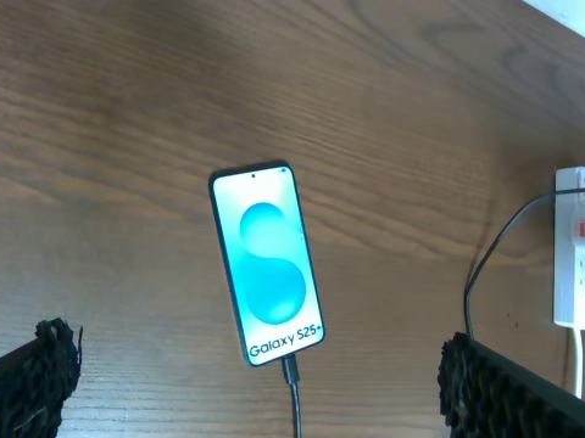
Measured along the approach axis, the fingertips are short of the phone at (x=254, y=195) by 22.7 cm.
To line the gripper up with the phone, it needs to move 0.4 cm to the left.
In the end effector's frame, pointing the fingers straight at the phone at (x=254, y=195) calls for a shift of 0.4 cm to the left and 5.2 cm down.
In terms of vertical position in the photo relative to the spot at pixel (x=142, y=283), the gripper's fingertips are further down.
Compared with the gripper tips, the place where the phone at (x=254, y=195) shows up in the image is higher.
